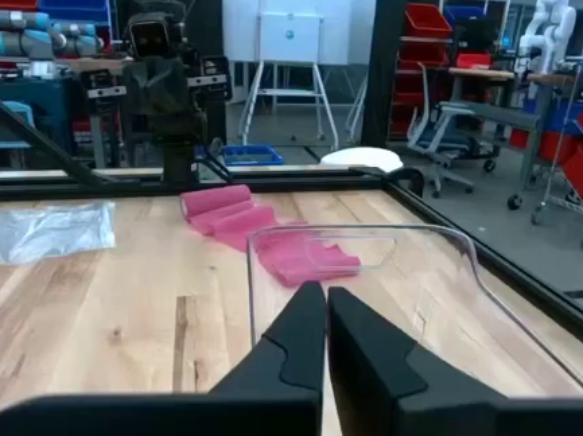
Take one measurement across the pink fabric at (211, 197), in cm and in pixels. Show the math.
Actual size: about 10.3 cm
Opposite edges: (181, 207), (248, 187)
Size in pixels = sqrt((248 - 181)^2 + (207 - 187)^2) = 70 px
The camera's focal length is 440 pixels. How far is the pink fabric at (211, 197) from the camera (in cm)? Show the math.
Distance from the camera = focal length * actual size / size in pixels = 440 * 10.3 / 70 = 64.7 cm
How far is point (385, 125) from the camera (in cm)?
421.9
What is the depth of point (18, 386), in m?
0.32
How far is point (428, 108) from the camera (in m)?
3.51
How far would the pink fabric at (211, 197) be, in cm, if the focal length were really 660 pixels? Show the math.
Distance from the camera = focal length * actual size / size in pixels = 660 * 10.3 / 70 = 97.1 cm
